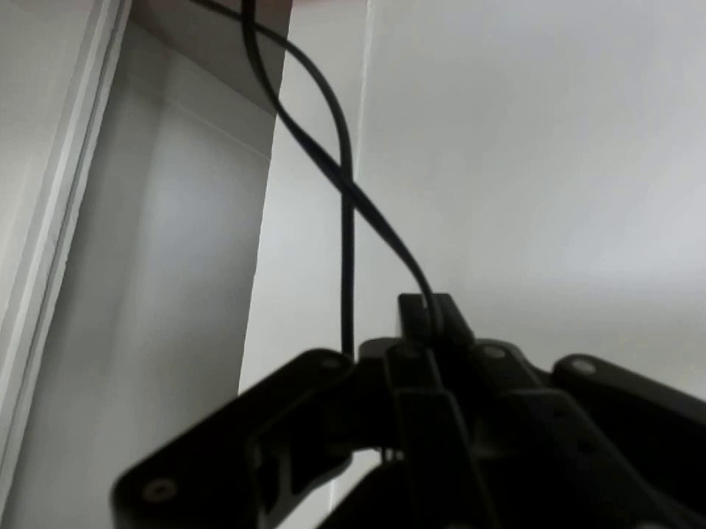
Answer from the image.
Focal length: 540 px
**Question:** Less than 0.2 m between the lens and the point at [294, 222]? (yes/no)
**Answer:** no

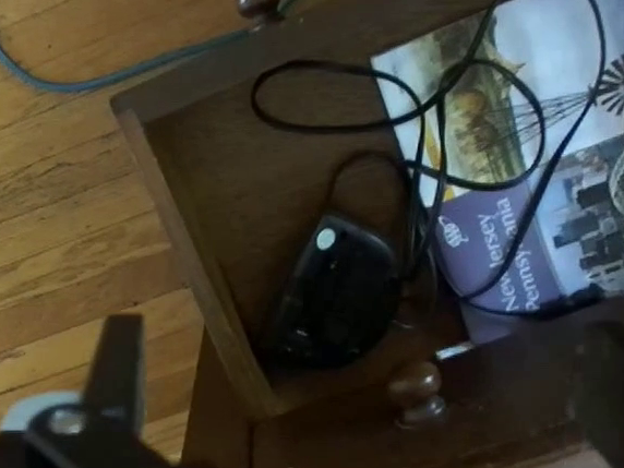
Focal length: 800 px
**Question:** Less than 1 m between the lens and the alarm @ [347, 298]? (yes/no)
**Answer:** yes

